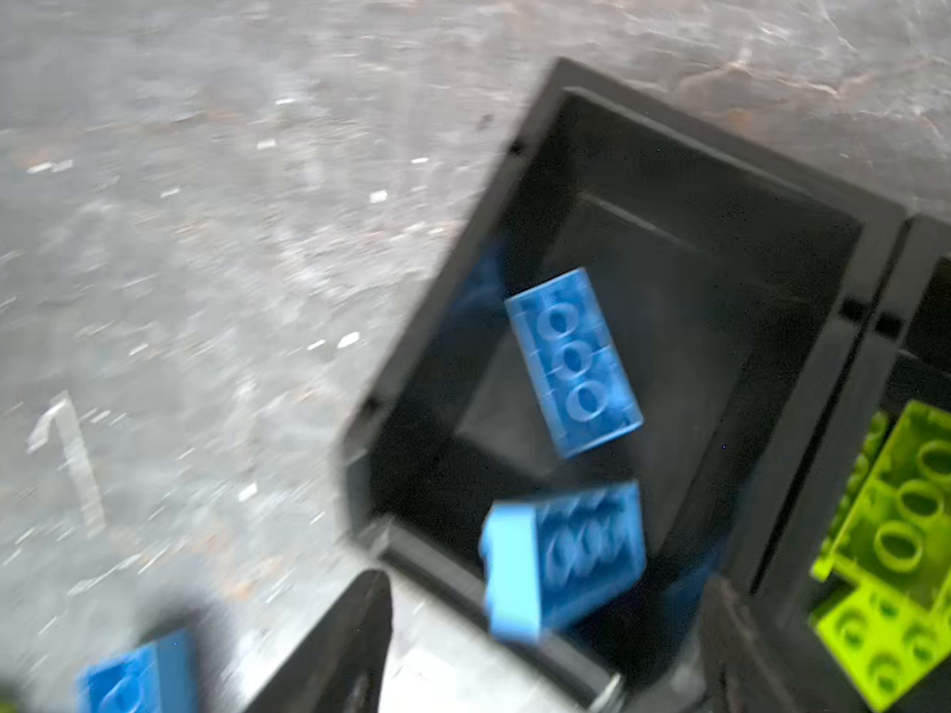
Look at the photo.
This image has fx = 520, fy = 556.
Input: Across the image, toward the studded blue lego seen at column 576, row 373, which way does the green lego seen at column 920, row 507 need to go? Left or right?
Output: Left.
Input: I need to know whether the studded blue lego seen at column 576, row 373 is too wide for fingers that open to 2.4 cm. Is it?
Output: Yes.
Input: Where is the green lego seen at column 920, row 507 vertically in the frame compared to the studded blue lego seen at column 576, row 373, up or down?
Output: Down.
